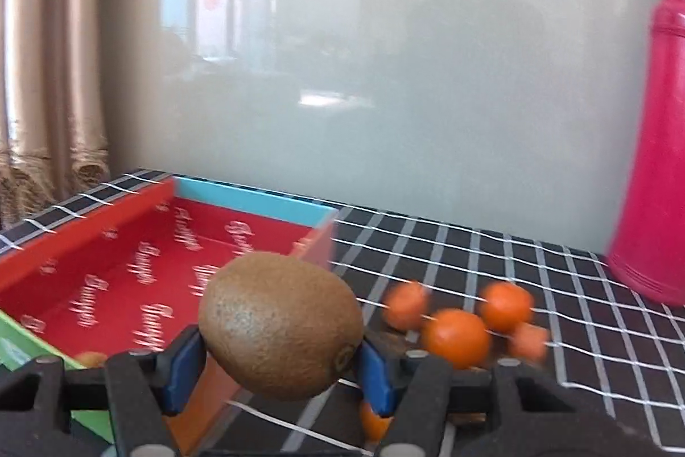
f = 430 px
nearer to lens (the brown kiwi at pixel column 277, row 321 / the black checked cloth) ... the brown kiwi
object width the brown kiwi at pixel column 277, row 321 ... 1.9 inches
